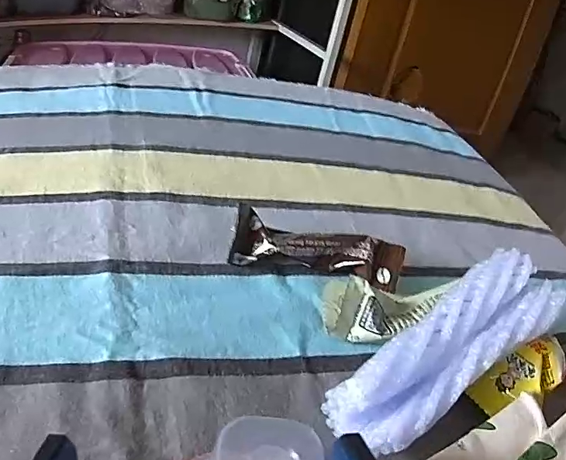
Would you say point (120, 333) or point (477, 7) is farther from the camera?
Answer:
point (477, 7)
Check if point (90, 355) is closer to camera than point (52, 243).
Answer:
Yes
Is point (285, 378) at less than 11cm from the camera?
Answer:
No
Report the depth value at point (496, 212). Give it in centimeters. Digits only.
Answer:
32.9
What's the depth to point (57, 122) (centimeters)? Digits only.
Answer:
27.1
